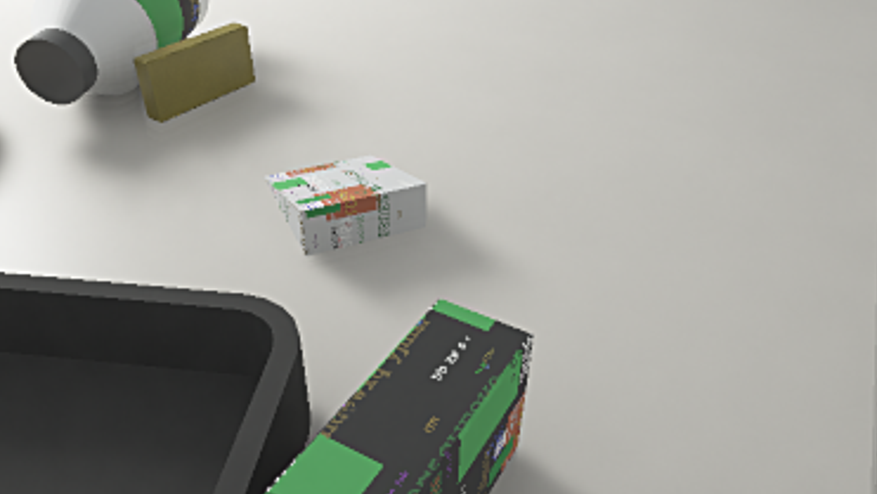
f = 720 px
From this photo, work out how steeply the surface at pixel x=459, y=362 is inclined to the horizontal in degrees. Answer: 0
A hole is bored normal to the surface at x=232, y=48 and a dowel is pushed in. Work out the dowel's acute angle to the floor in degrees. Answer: 1
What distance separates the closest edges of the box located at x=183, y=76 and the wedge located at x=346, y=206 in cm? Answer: 7
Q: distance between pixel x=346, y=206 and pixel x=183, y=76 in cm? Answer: 14
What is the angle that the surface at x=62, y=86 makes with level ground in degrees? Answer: 90
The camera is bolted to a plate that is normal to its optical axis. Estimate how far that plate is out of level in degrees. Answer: 54
